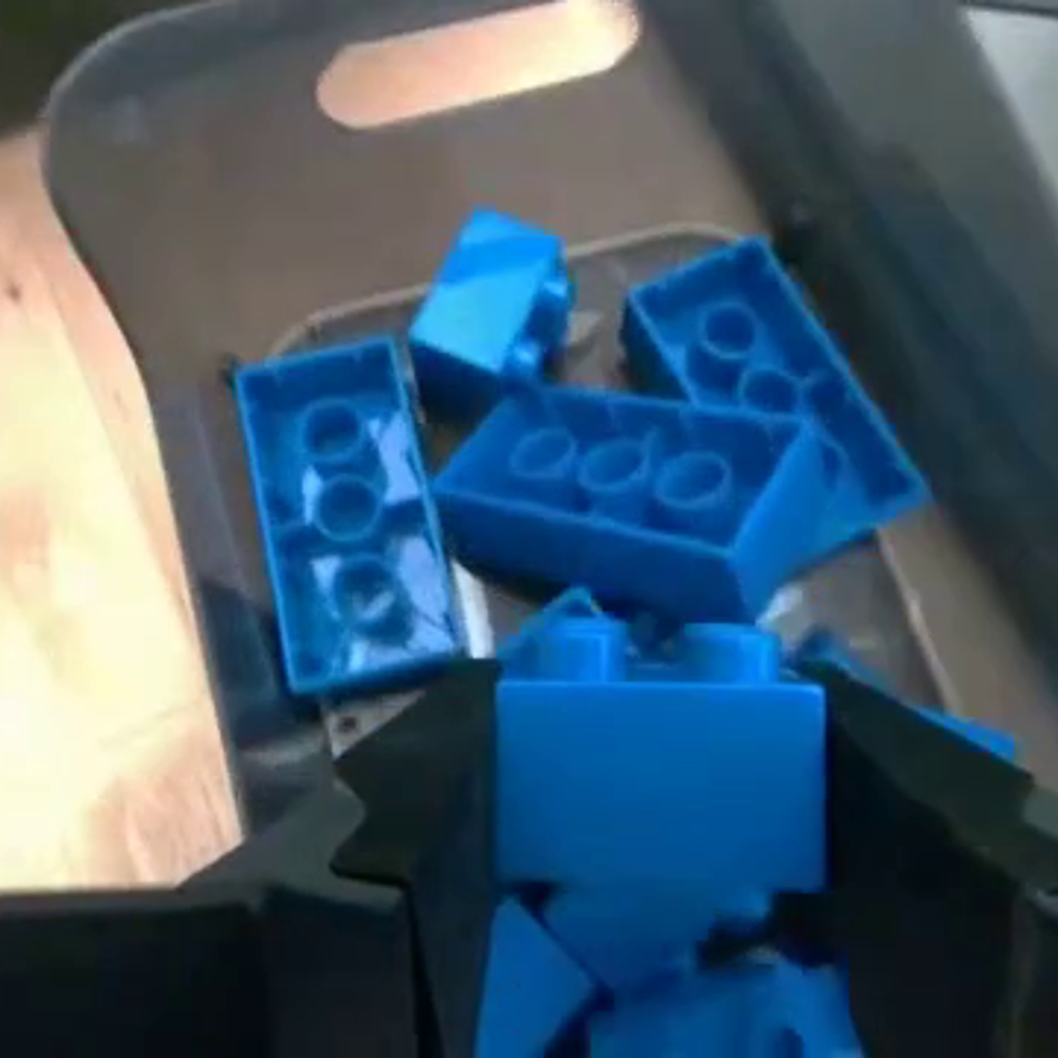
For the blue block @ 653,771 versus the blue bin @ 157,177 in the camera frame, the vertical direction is down.
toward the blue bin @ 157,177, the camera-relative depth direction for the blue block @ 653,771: farther
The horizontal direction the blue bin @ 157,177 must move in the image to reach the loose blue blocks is right.
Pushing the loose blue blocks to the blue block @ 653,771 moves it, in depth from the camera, closer
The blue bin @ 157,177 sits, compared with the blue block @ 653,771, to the left in the photo.
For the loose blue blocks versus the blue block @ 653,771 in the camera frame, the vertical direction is up.
